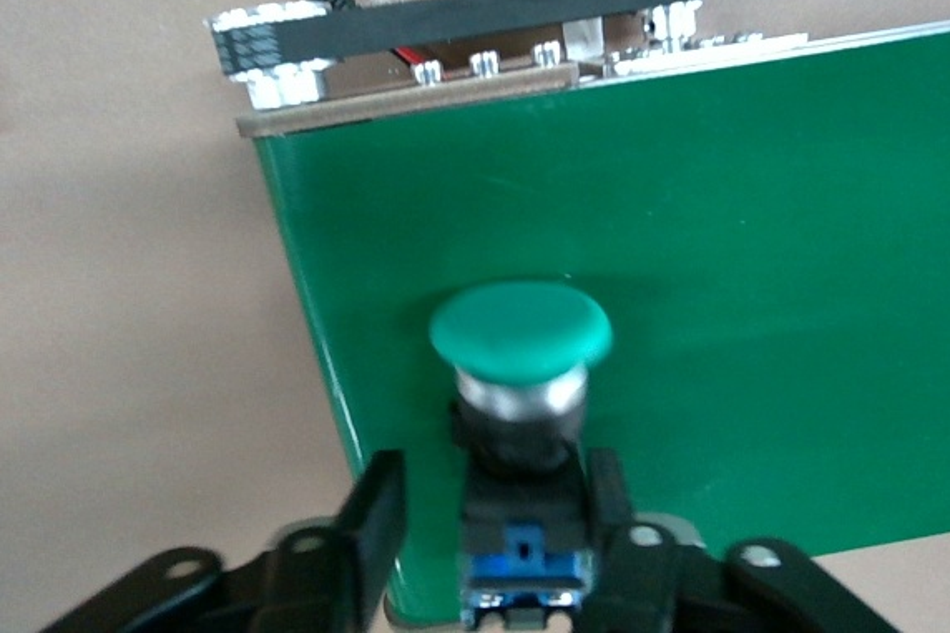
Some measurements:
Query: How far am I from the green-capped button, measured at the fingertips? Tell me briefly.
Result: Distance is 0.047 metres.
